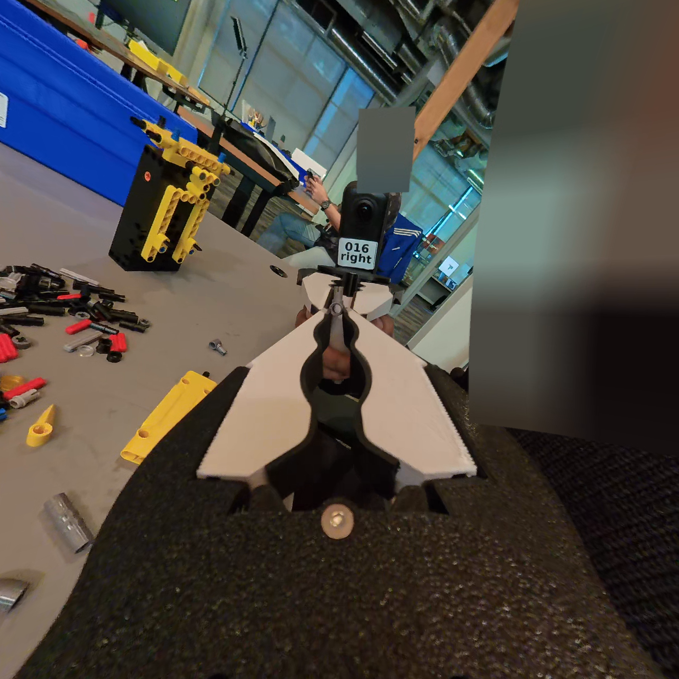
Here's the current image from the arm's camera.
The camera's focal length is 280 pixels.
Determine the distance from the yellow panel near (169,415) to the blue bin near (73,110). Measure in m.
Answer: approximately 0.335 m
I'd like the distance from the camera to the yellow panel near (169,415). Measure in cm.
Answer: approximately 17.1 cm
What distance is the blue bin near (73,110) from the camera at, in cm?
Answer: approximately 28.2 cm
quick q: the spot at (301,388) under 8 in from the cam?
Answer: yes
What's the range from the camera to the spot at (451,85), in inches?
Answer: approximately 87.0 in
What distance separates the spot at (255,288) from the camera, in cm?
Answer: approximately 39.5 cm
